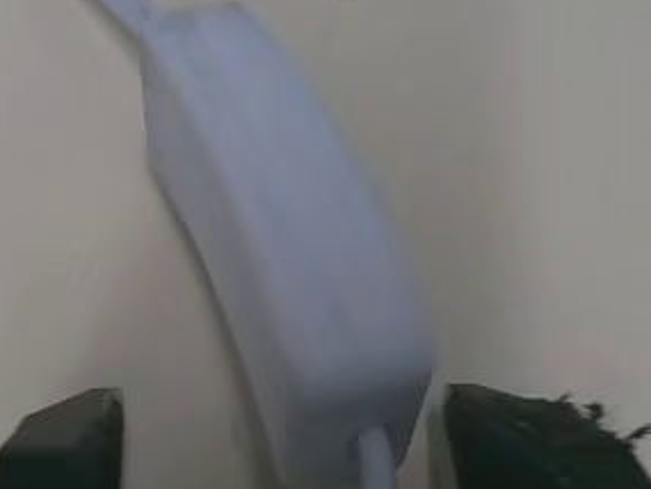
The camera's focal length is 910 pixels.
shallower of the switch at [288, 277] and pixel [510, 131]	the switch at [288, 277]
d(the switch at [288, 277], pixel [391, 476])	2.3 centimeters
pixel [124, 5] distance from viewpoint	13.5 centimeters
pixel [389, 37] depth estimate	13.6 centimeters
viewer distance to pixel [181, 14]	11.1 centimeters
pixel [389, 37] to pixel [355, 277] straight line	6.0 centimeters
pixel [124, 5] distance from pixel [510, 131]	5.9 centimeters
